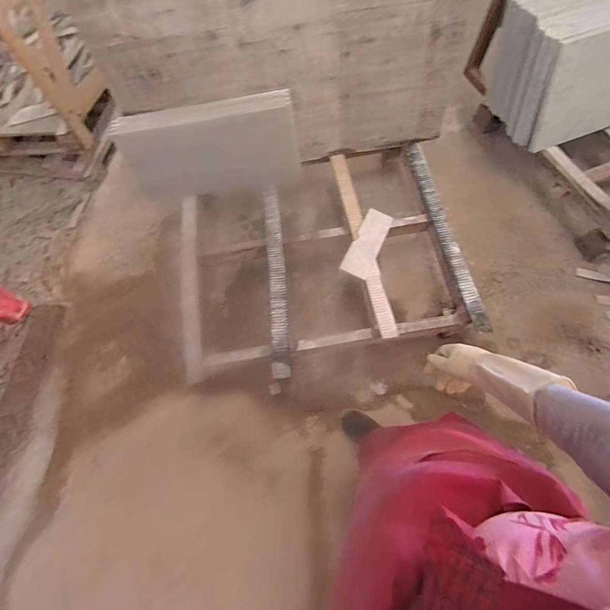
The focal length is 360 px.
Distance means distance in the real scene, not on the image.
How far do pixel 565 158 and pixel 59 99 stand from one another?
6.566ft

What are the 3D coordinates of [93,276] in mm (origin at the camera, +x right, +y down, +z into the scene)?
(-856, -123, 1478)

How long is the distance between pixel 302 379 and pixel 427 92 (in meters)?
1.15

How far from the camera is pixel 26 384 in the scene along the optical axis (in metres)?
1.35

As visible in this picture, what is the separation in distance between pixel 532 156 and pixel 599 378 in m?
0.91

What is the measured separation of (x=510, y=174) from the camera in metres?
1.57

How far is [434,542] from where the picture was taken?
28.7cm

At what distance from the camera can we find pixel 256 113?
1.24m

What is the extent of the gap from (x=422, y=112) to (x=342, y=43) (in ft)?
1.38

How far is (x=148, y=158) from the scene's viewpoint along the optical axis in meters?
1.25

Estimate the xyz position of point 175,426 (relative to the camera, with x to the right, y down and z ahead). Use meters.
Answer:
(-0.447, 0.414, 1.304)

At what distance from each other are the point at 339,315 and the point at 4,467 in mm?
1210

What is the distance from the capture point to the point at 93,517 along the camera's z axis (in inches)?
48.06

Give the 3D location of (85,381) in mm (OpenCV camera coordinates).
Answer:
(-787, 266, 1348)

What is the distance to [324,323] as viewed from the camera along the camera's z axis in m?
1.38

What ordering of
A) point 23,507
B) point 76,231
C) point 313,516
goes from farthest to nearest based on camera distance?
point 76,231
point 23,507
point 313,516

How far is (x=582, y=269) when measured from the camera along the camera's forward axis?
1.34 meters

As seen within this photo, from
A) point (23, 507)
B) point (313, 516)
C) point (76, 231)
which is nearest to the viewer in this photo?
point (313, 516)

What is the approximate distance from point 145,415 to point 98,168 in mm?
1114

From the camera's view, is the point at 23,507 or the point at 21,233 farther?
the point at 21,233

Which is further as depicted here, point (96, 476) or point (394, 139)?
point (394, 139)

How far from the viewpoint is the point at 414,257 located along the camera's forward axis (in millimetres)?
1429
